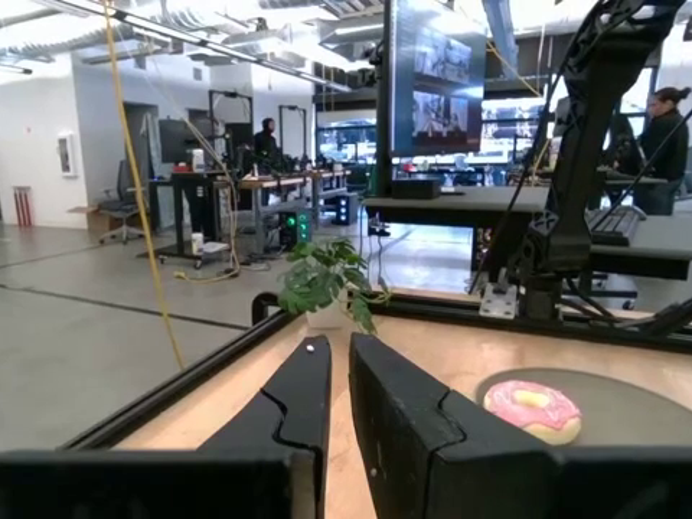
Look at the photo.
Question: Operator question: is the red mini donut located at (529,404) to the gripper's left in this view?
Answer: nope

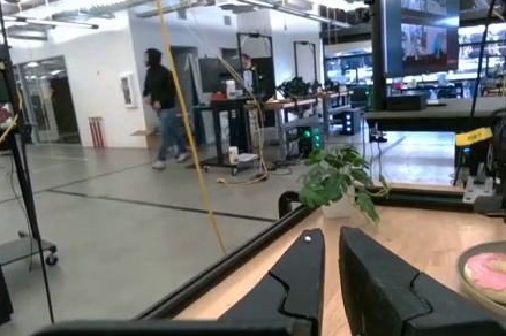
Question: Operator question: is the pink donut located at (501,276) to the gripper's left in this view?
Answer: nope

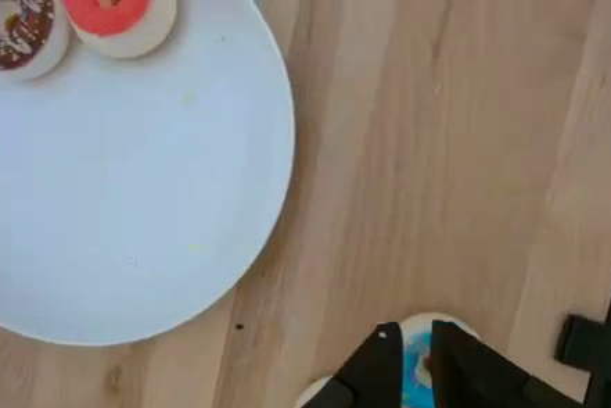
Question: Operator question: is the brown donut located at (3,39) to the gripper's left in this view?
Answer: yep

